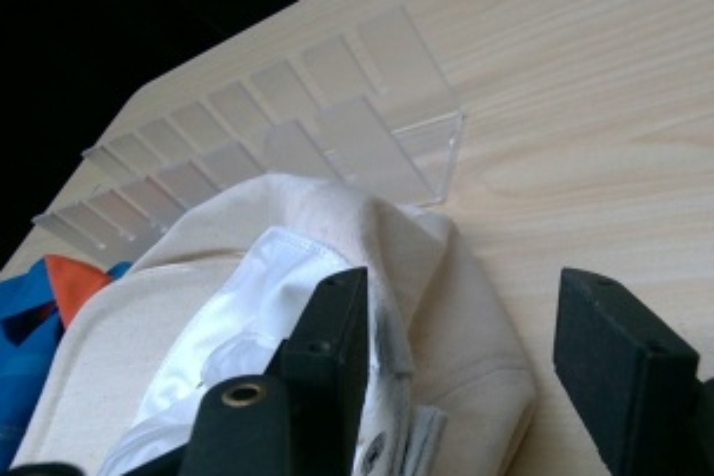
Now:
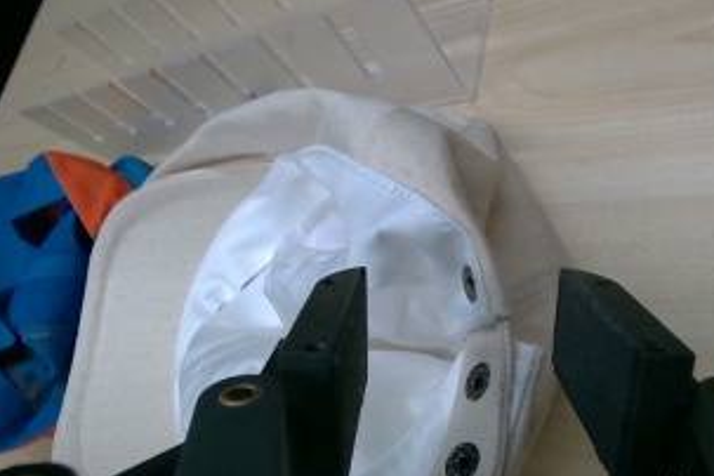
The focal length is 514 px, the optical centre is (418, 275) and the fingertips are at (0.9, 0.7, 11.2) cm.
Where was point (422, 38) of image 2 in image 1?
[392, 148]
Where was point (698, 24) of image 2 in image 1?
[650, 128]
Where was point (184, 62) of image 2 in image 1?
[175, 167]
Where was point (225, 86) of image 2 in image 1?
[213, 191]
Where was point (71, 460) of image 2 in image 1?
out of view
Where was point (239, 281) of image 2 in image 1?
[196, 379]
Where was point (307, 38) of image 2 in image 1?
[281, 142]
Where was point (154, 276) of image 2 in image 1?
[114, 373]
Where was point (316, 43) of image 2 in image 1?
[290, 146]
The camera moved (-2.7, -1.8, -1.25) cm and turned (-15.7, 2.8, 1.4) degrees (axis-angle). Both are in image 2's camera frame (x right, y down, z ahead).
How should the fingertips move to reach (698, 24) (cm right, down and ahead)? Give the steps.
In image 1: (650, 128)
Lens distortion: small
With the camera's turn undone = (650, 128) rotated by (15.7, -2.8, -1.4) degrees = (642, -43)
Shift in y = -43 − 24 = -67 px
Pixels from centre = -43 − 275 = -318 px
Depth = (focal length × move down − pixels from centre × move ahead) / shift = (514 × (-1.8) − (-318) × (-1.25)) / (-67) = (-925.2 − 397.5) / (-67) = -1322.7 / (-67) = 19.7 cm
Right of the camera ≈ 10.9 cm
Down from the camera ≈ -9.7 cm
Offset = (right, down, depth) − fingertips = (10.9, -9.7, 19.7) − (0.9, 0.7, 11.2) = (10.0, -10.4, 8.5) cm
If I closed now, would that point be between the fingertips? no
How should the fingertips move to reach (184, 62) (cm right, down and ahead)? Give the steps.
In image 1: (175, 167)
Lens distortion: small
With the camera's turn undone = (175, 167) rotated by (15.7, -2.8, -1.4) degrees = (111, 9)
Shift in x = 111 − 184 = -73 px
Pixels from centre = 111 − 418 = -307 px
Depth = (focal length × move right − pixels from centre × move ahead) / shift = (514 × (-2.7) − (-307) × (-1.25)) / (-73) = (-1387.8 − 383.75) / (-73) = -1771.55 / (-73) = 24.3 cm
Right of the camera = (x − centre x) × depth / focal length = (184 − 418) × 24.3 / 514 = -11.1 cm
Down from the camera = (y − centre y) × depth / focal length = (62 − 275) × 24.3 / 514 = -10.1 cm
Offset = (right, down, depth) − fingertips = (-11.1, -10.1, 24.3) − (0.9, 0.7, 11.2) = (-12.0, -10.8, 13.1) cm
If I closed now, would that point be between the fingertips? no
